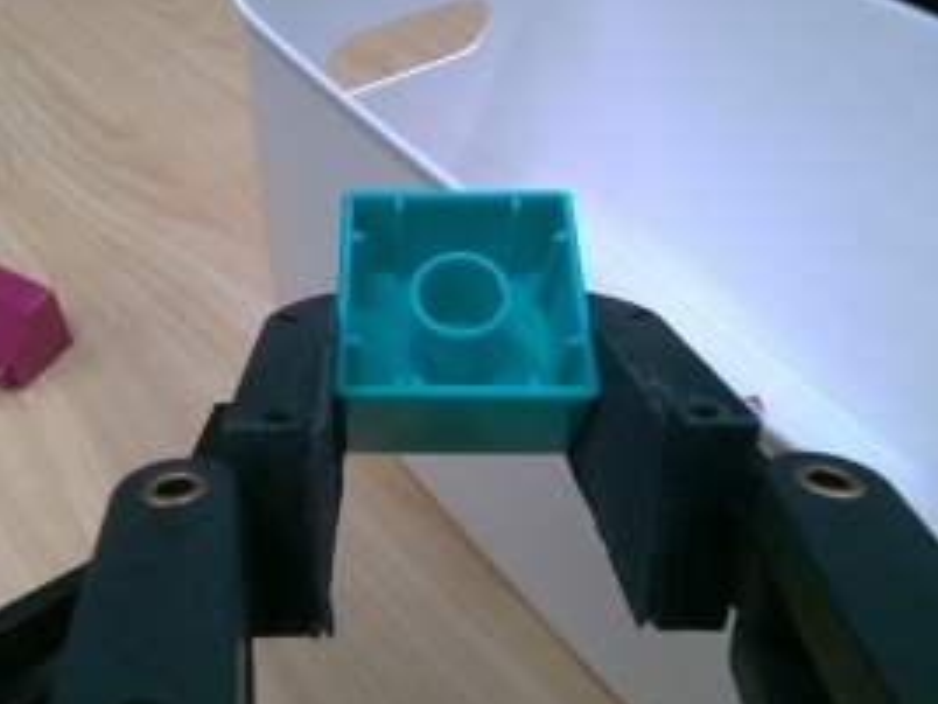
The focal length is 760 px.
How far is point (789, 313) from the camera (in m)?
0.316
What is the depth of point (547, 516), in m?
0.204
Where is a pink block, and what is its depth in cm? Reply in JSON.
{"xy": [12, 323], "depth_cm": 28.6}
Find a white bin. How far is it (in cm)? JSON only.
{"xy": [852, 183], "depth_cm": 27.4}
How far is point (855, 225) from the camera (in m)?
0.279
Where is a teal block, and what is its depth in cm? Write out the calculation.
Position in the image: (463, 362)
Endpoints: (465, 194), (465, 450)
Span in pixels = 450 − 194 = 256 px
Actual span ≈ 3.1 cm
Depth = focal length × actual span ÷ span in pixels = 760 × 3.1 ÷ 256 = 9.2 cm
